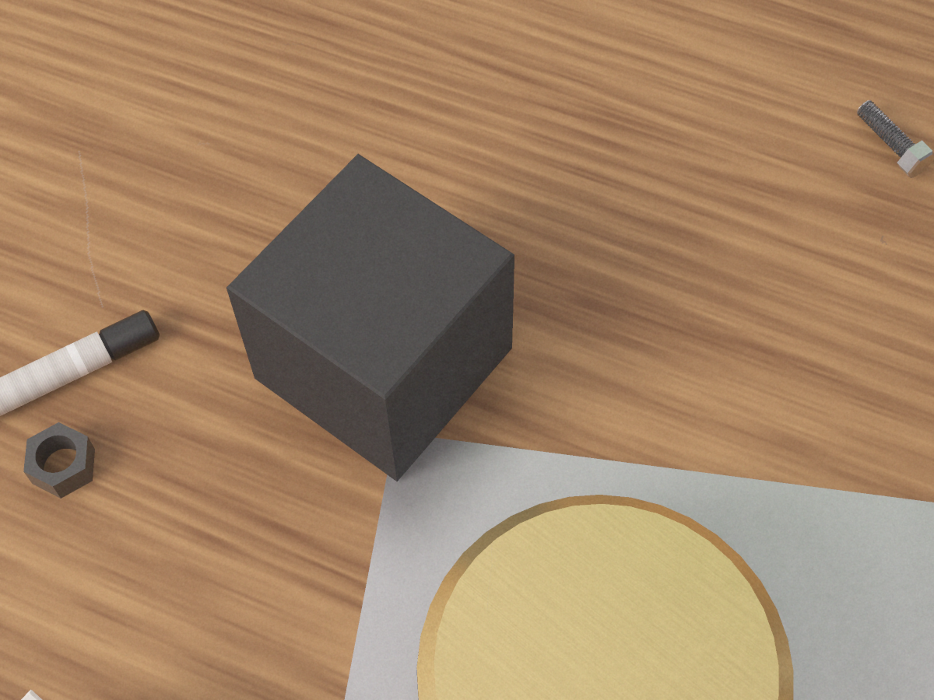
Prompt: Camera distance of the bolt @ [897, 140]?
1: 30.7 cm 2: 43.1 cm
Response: 2

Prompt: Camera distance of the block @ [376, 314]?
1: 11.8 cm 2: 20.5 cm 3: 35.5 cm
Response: 3

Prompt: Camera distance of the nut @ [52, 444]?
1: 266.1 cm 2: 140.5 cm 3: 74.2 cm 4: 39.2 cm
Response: 4

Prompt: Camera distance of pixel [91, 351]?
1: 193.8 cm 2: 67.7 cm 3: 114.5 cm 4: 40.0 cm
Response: 4

